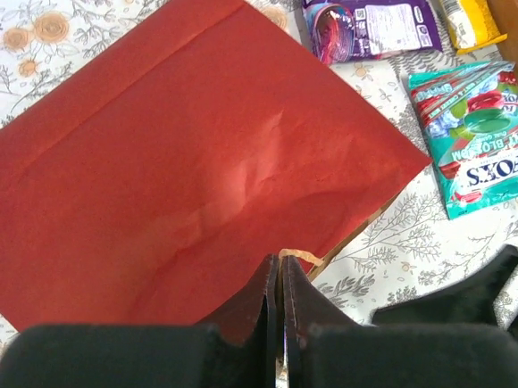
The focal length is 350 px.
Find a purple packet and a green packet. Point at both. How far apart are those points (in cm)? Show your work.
Purple packet: at (350, 30), depth ≈ 40.9 cm
Green packet: at (488, 156), depth ≈ 40.0 cm
Gap in the image plane ≈ 22.0 cm
Depth gap = 40.9 - 40.0 = 0.9 cm
Total distance = sqrt(gap in the image plane^2 + depth gap^2) = sqrt(22.0^2 + 0.9^2) = 22.0 cm
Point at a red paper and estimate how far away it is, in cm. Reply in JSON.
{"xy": [205, 149], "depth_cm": 25.9}
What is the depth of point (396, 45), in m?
0.414
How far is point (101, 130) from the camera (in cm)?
26.4
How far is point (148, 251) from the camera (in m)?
0.242
